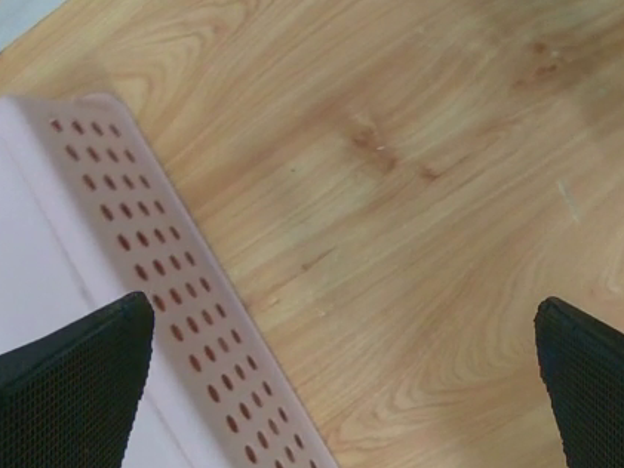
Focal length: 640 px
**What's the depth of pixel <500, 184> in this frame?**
30.1 cm from the camera.

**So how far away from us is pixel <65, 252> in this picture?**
Estimated at 25.6 cm.

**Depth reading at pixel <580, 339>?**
It's about 11.9 cm away.

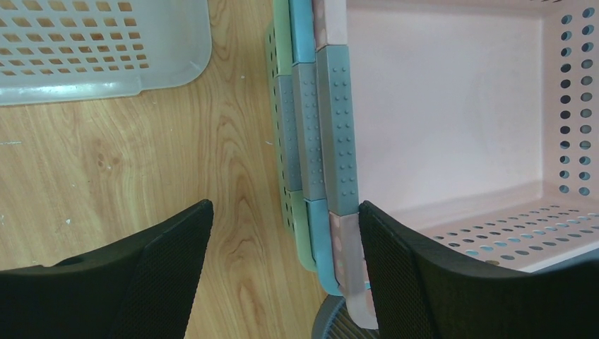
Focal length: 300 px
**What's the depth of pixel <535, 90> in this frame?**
31.0 cm from the camera.

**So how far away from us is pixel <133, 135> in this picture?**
Estimated at 24.8 cm.

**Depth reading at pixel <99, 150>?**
It's about 24.0 cm away.

